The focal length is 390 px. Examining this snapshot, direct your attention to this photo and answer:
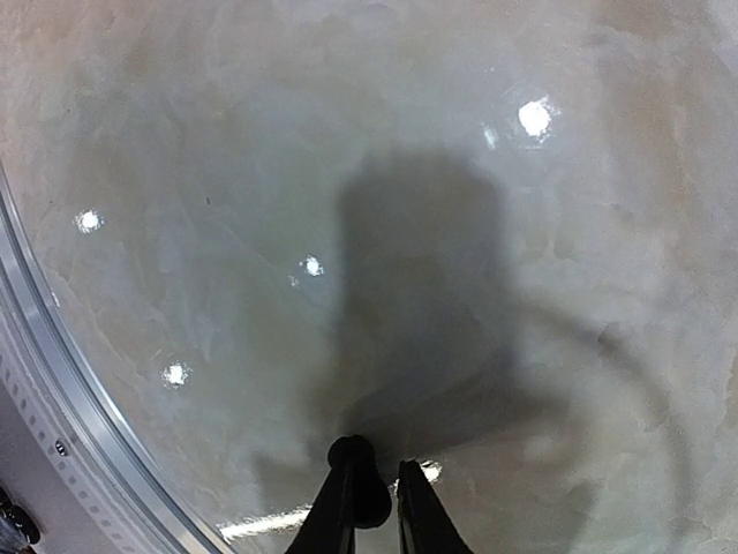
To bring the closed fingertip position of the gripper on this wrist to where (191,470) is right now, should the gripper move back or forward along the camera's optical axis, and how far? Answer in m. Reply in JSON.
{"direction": "forward", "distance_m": 0.037}

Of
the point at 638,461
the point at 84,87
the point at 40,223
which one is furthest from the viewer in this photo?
the point at 40,223

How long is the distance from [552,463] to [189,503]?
5.65 inches

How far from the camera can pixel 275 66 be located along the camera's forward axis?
0.087 m

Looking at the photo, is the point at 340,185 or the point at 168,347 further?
the point at 168,347

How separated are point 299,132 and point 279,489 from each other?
112 mm

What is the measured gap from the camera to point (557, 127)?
7.3cm

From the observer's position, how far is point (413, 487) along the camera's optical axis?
0.252 feet

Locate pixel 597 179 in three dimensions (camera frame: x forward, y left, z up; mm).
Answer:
(74, -49, 21)

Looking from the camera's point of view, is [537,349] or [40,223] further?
[40,223]

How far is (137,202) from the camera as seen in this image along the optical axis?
0.107 m

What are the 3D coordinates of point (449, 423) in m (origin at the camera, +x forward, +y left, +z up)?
(0.095, -0.020, -0.038)

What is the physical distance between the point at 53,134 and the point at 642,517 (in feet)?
0.823

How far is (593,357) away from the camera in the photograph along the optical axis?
0.082 metres

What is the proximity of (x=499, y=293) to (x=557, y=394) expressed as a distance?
3.0cm

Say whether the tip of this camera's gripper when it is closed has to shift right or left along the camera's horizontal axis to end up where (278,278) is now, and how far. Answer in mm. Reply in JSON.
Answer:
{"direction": "left", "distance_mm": 25}

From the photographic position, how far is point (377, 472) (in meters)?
0.100

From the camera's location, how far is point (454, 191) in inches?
3.26

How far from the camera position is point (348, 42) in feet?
0.265

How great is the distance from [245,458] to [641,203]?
0.449 feet

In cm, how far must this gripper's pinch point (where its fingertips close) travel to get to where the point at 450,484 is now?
2.3

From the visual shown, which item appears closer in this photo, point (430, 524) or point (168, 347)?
point (430, 524)

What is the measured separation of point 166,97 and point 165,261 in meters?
0.049

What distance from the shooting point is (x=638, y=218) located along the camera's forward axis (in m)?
0.073

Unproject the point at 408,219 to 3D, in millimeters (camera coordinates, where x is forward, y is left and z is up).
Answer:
(87, -8, 12)

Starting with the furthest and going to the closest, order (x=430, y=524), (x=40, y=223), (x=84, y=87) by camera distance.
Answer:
(x=40, y=223) > (x=84, y=87) > (x=430, y=524)

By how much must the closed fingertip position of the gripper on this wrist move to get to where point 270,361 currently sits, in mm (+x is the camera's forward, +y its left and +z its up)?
(13, 29, 29)
